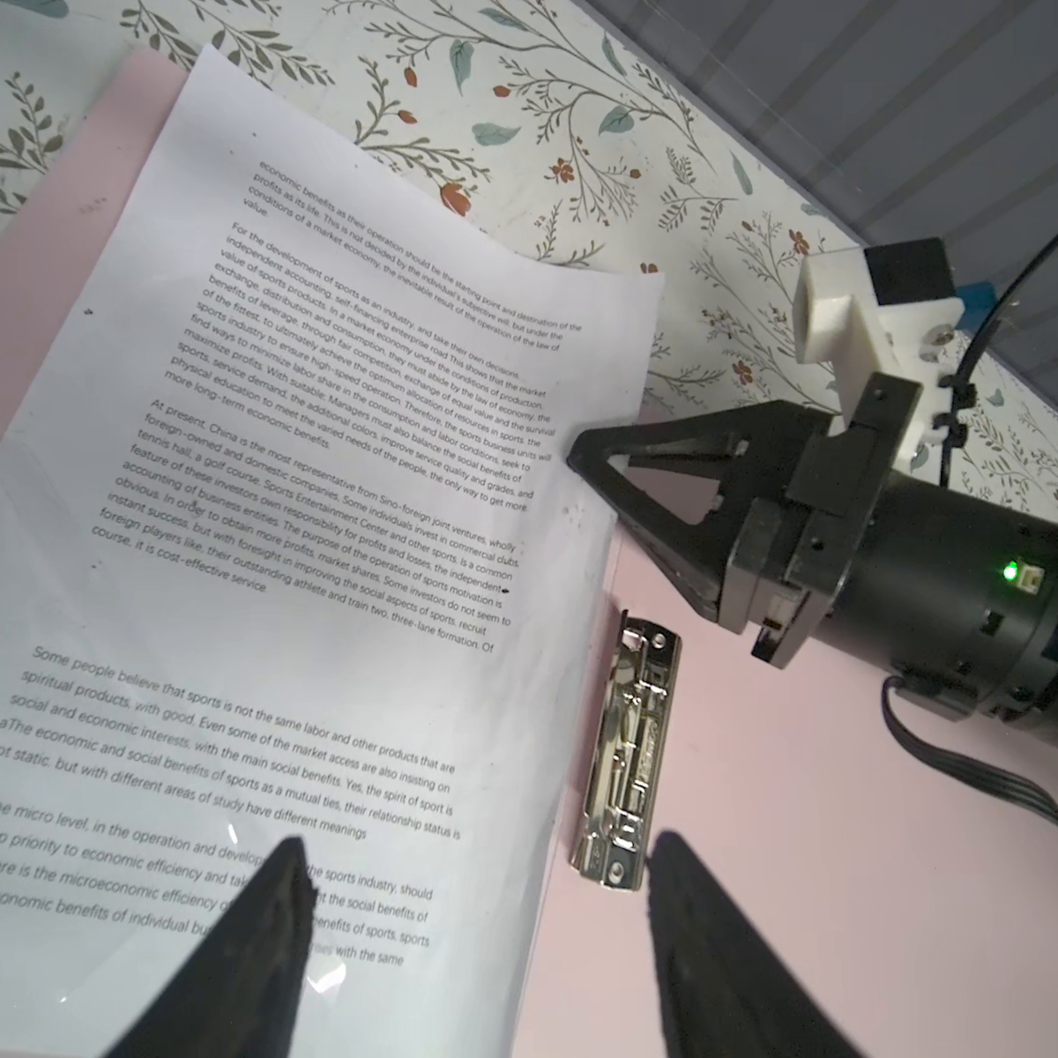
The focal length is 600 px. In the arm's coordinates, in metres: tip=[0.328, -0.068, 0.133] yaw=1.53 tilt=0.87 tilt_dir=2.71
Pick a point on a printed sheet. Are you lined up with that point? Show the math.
Printed sheet: pixel (272, 549)
Going straight down, the gripper lands at: (325, 804)
Offset right in the image ≈ -0.024 m
Offset up in the image ≈ 0.078 m
Image right, in the arm's axes = (cos(yaw), sin(yaw)) = (cos(1.53), sin(1.53)) = (0.041, 0.999)
Image up, in the arm's axes = (-sin(yaw), cos(yaw)) = (-0.999, 0.041)
Move = offset right × image right + offset up × image up = -0.024 × (0.041, 0.999) + 0.078 × (-0.999, 0.041) = (-0.079, -0.021) m
Target = tip + move = (0.328, -0.068) + (-0.079, -0.021) = (0.249, -0.089) m
Length of the move = √((-0.079)² + (-0.021)²) = 0.082 m
Lined up (within 0.02 m)? 0.082 ≥ 0.02, so no
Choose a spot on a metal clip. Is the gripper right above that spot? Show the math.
Metal clip: pixel (625, 761)
Going straight down, the gripper lands at: (325, 804)
Offset right in the image ≈ 0.116 m
Offset up in the image ≈ 0.011 m
Image right, in the arm's axes = (cos(yaw), sin(yaw)) = (cos(1.53), sin(1.53)) = (0.041, 0.999)
Image up, in the arm's axes = (-sin(yaw), cos(yaw)) = (-0.999, 0.041)
Move = offset right × image right + offset up × image up = 0.116 × (0.041, 0.999) + 0.011 × (-0.999, 0.041) = (-0.006, 0.116) m
Target = tip + move = (0.328, -0.068) + (-0.006, 0.116) = (0.322, 0.048) m
Length of the move = √((-0.006)² + 0.116²) = 0.116 m
Lined up (within 0.02 m)? 0.116 ≥ 0.02, so no
